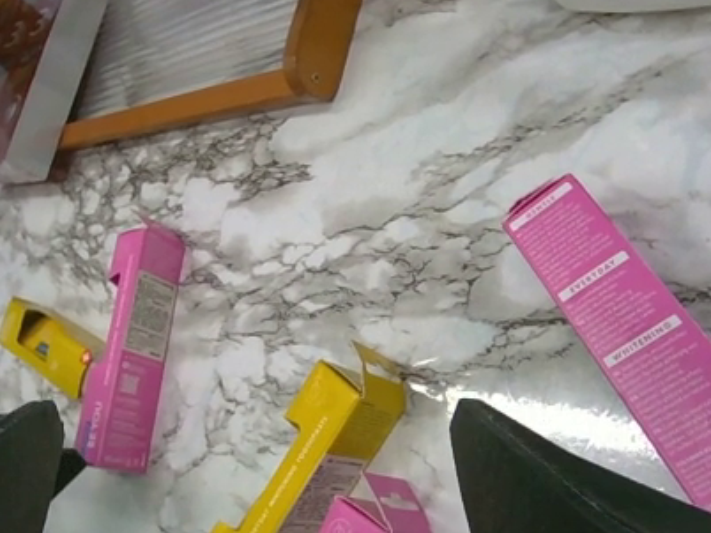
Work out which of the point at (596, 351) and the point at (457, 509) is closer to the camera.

the point at (596, 351)

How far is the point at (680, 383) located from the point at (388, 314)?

0.153 m

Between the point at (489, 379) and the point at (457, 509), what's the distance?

0.058 m

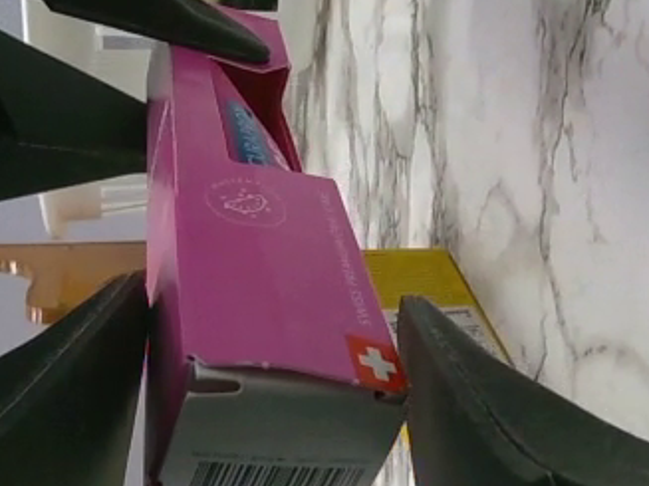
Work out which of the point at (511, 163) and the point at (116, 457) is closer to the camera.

the point at (116, 457)

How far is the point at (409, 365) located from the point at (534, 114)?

0.129 m

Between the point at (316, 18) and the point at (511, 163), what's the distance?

0.232 m

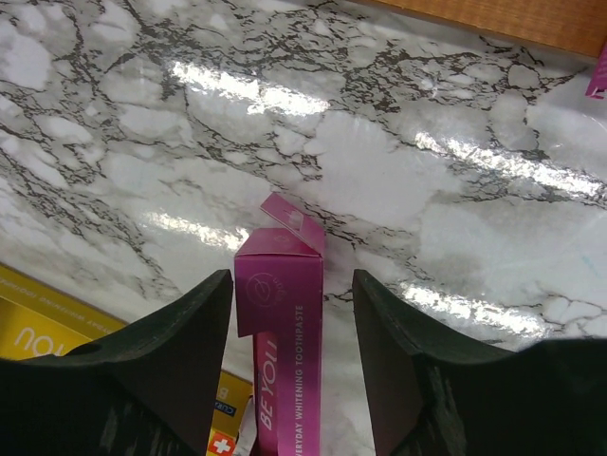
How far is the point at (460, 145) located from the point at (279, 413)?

0.131 m

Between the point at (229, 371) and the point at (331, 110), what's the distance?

0.135 m

